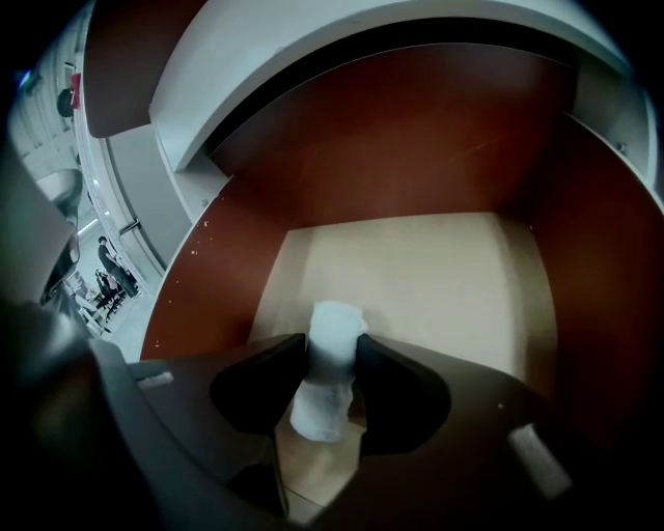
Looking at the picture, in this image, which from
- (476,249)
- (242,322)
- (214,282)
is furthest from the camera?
(242,322)

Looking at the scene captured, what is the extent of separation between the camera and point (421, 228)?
13.6 centimetres

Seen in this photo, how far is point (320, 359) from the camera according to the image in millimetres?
95

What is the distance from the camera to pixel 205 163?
0.119 meters

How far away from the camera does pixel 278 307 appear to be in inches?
6.42

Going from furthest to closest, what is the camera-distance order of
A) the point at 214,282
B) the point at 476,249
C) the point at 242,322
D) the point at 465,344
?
1. the point at 242,322
2. the point at 214,282
3. the point at 476,249
4. the point at 465,344

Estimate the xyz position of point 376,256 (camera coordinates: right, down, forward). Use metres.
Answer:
(0.041, -0.005, 0.143)

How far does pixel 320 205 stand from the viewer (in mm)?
166

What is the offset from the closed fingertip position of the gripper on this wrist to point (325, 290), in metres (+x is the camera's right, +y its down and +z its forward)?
(0.000, -0.025, 0.043)

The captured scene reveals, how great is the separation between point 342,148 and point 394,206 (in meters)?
0.074

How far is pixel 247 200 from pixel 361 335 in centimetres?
17.8

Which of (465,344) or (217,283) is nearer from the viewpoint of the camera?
(465,344)

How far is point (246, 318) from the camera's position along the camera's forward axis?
15.8cm

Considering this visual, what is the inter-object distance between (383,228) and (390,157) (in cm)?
7.0

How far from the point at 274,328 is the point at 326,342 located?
0.272 ft

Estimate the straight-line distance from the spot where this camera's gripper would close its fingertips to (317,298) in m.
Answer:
0.047

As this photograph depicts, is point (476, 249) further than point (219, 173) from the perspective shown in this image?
No

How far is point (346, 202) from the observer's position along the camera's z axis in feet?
0.509

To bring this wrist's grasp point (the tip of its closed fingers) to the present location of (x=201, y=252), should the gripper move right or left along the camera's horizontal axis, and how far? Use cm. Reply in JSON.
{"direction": "left", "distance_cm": 11.0}

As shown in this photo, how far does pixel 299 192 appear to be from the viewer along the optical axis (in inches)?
6.07

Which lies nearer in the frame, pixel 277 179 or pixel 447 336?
pixel 447 336

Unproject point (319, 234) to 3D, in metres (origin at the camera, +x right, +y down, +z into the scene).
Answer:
(-0.016, -0.033, 0.189)

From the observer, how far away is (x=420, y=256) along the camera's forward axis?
12.4 centimetres

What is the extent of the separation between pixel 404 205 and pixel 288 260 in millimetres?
144

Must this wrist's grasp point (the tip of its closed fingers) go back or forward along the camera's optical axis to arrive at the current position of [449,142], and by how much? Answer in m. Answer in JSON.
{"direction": "back", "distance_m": 0.026}

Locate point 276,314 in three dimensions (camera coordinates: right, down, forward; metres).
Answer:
(-0.061, 0.058, 0.160)

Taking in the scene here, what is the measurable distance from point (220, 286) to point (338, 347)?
0.125m
